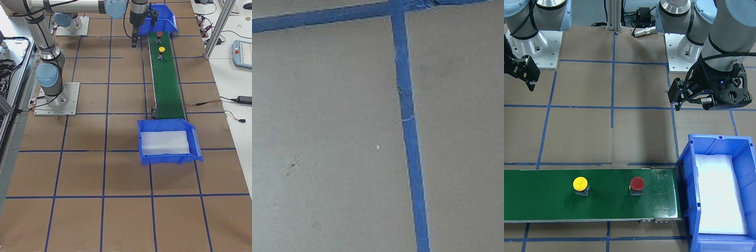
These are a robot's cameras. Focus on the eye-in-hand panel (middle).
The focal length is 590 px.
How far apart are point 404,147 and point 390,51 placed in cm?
7.4

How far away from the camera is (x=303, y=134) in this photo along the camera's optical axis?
0.448 m

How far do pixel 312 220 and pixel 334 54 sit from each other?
13.2cm

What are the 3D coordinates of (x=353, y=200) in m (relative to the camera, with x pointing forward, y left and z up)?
(0.461, 0.019, -0.058)

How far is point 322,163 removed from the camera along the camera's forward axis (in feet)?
1.489

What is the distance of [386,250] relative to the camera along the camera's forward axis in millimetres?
471

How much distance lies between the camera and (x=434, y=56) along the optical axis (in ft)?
1.430

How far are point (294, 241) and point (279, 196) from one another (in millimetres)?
39

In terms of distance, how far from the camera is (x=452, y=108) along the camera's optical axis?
0.445 m

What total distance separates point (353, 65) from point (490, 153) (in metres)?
0.125

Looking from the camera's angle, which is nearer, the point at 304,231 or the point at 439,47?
the point at 439,47

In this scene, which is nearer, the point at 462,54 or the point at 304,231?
the point at 462,54

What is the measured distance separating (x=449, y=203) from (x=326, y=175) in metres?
0.099

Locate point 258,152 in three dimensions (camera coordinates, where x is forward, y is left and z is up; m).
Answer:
(0.451, 0.091, -0.020)

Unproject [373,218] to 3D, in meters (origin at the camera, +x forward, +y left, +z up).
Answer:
(0.465, 0.004, -0.073)

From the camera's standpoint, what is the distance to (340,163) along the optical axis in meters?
0.454

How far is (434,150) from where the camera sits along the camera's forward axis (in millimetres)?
453

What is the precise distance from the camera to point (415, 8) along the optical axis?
428 mm

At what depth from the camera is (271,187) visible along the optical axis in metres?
0.457

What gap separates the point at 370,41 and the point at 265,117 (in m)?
0.098
